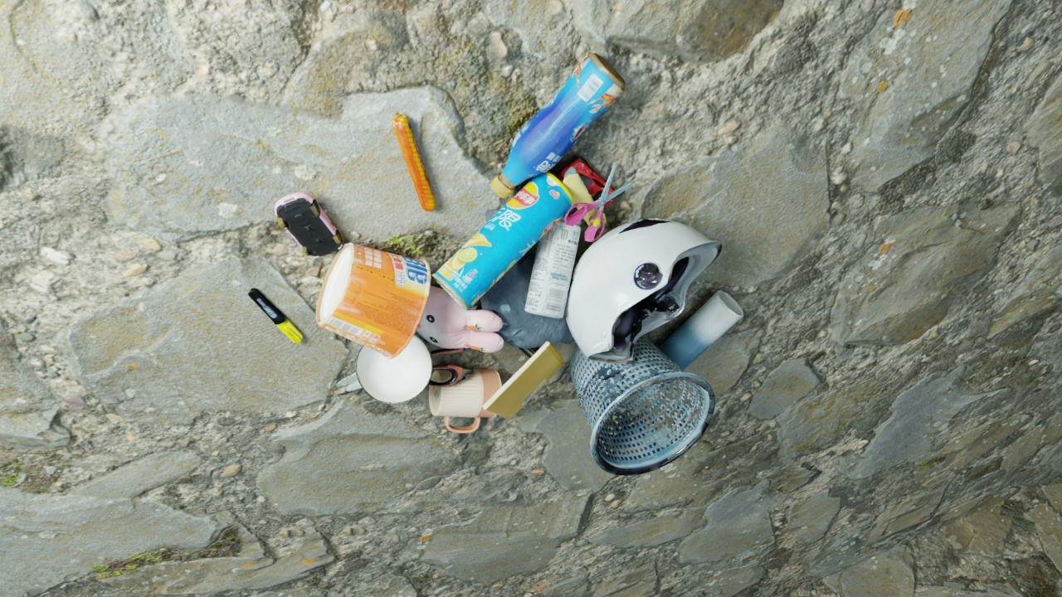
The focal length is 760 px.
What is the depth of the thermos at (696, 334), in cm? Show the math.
Opposite edges: (669, 358), (734, 299)
Physical size across the view ~ 16.2 cm
Size in the image = sqrt((734 - 669)**2 + (358 - 299)**2) = 88 px
Depth = focal length * physical size / size in the image = 760 * 16.2 / 88 = 139.9 cm
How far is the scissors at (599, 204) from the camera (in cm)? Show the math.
Opposite edges: (564, 220), (617, 167)
Physical size across the view ~ 10.5 cm
Size in the image = sqrt((617 - 564)**2 + (220 - 167)**2) = 75 px
Depth = focal length * physical size / size in the image = 760 * 10.5 / 75 = 106.4 cm
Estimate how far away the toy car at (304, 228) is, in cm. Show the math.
Opposite edges: (283, 196), (334, 252)
Physical size across the view ~ 9.9 cm
Size in the image = sqrt((334 - 283)**2 + (252 - 196)**2) = 76 px
Depth = focal length * physical size / size in the image = 760 * 9.9 / 76 = 99.0 cm
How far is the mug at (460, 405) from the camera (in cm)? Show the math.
Opposite edges: (428, 387), (500, 387)
Physical size across the view ~ 12.3 cm
Size in the image = 500 - 428 = 72 px
Depth = focal length * physical size / size in the image = 760 * 12.3 / 72 = 129.8 cm
